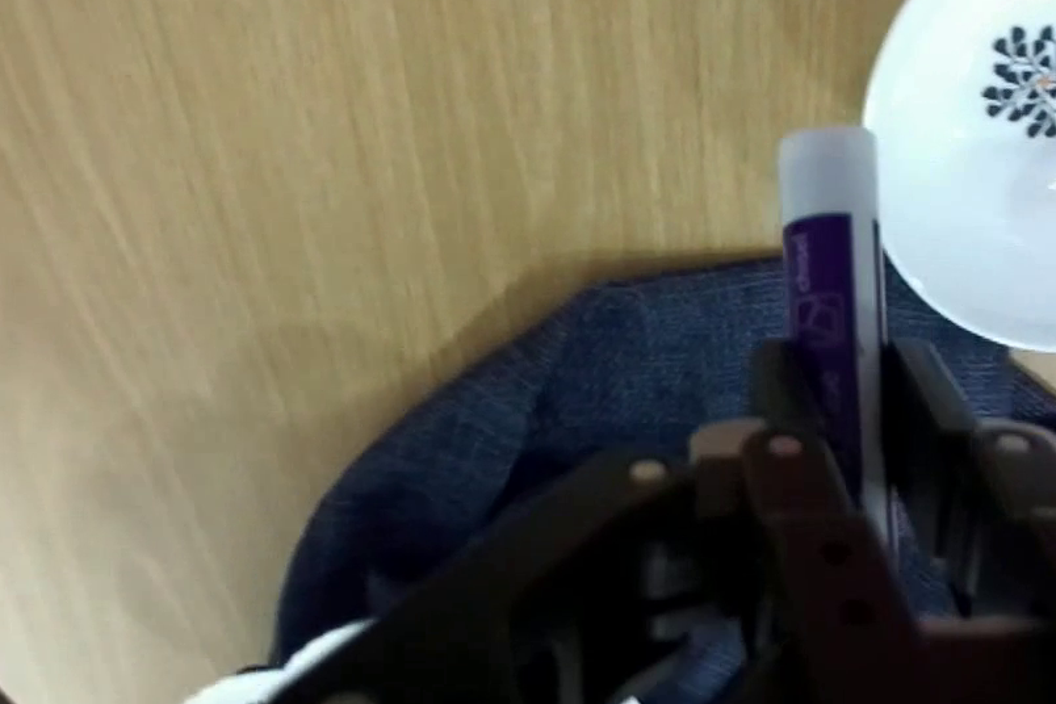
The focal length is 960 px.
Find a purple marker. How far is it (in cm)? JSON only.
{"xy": [829, 155], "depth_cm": 16.9}
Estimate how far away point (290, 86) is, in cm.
34.0
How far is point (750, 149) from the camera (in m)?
0.35
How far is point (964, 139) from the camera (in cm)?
33.4
